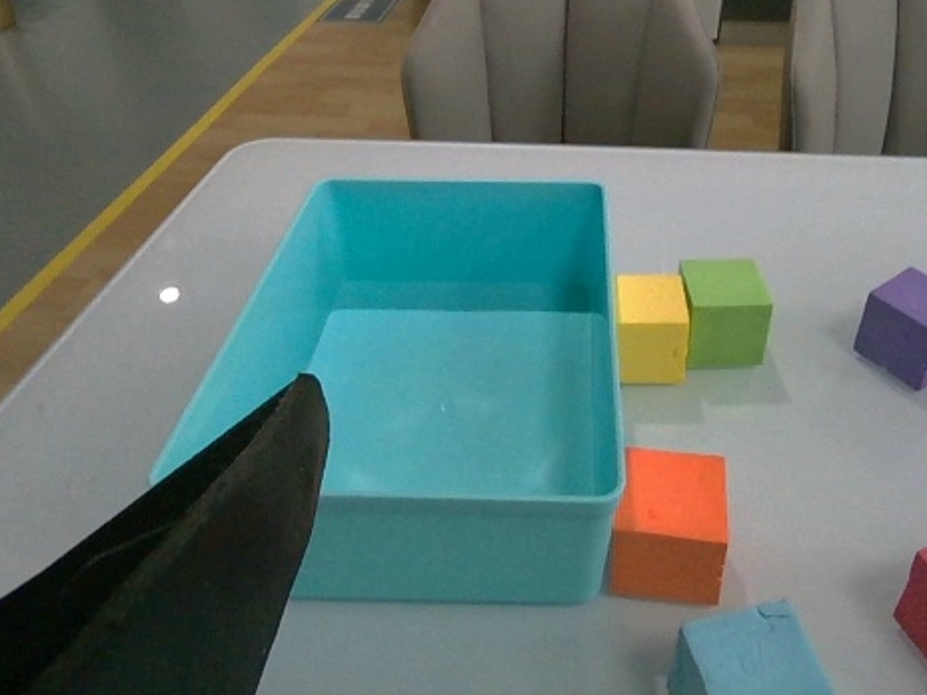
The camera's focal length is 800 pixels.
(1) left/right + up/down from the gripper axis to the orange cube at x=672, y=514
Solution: Shift 0.049 m right and 0.275 m down.
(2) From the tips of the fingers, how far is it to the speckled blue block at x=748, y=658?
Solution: Something like 0.323 m.
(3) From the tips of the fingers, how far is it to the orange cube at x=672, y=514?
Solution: Something like 0.357 m.
